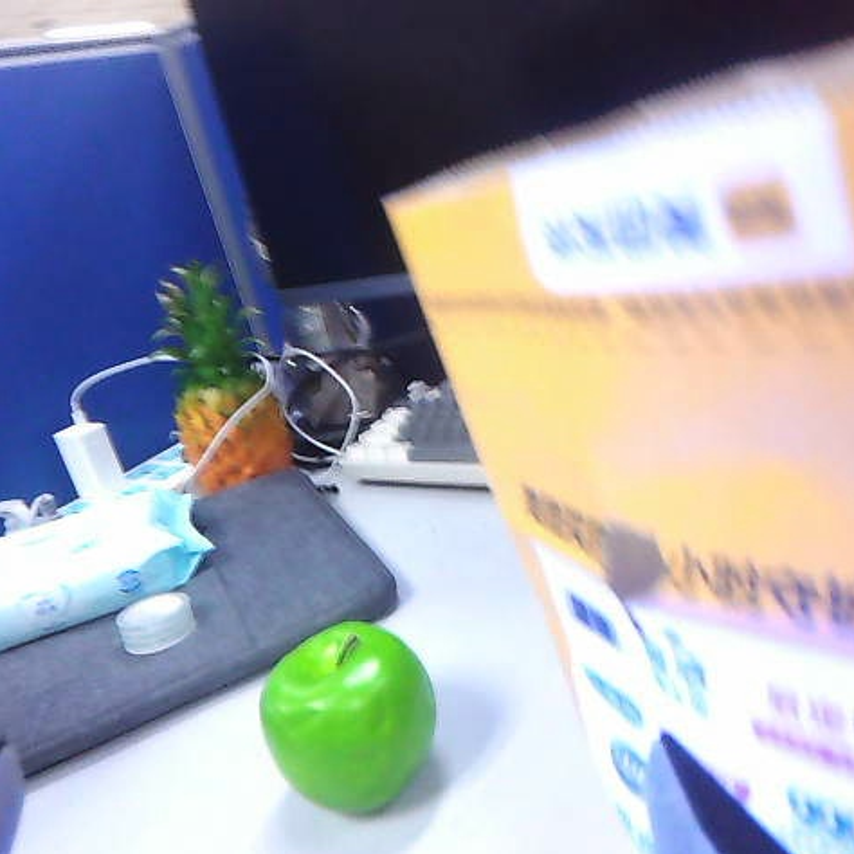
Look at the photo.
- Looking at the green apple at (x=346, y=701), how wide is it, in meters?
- The width across the green apple at (x=346, y=701) works out to 0.079 m.
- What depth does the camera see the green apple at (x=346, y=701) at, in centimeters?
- The green apple at (x=346, y=701) is at a depth of 35.7 cm.
